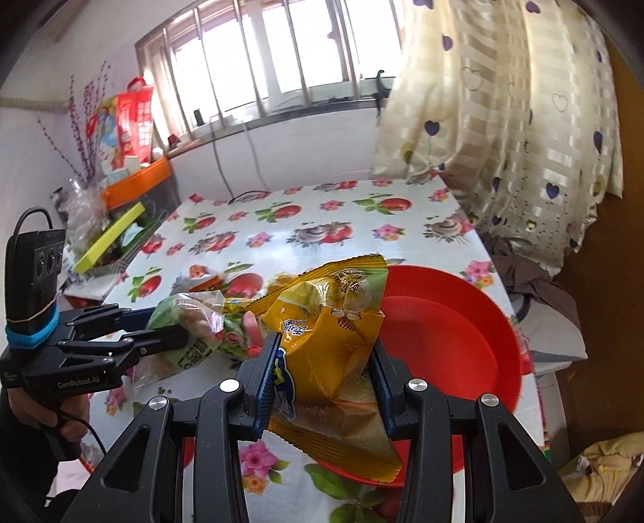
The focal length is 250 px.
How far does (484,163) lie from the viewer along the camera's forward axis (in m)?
0.453

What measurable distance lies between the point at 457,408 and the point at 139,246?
0.785 meters

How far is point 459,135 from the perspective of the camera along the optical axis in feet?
1.277

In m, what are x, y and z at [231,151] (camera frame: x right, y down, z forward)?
(-0.287, -0.387, 0.683)

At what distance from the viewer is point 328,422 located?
77 mm

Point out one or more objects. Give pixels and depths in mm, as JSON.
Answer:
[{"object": "red bowl", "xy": [455, 338], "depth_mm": 229}, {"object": "yellow snack bag", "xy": [326, 334], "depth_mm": 87}]

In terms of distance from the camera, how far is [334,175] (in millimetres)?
688

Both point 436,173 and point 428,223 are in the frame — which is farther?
point 436,173

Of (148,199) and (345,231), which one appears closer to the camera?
(345,231)

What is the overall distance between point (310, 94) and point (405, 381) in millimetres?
752

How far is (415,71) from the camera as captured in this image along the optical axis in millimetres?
389

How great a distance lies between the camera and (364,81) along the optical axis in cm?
54.1

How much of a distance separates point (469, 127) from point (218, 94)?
0.712 m

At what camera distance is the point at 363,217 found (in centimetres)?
47.2

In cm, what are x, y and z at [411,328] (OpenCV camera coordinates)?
(9.8, 6.0, 25.3)

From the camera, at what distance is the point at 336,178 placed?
0.693 metres

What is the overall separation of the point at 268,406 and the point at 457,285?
0.225 metres

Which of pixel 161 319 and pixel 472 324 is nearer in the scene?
pixel 161 319
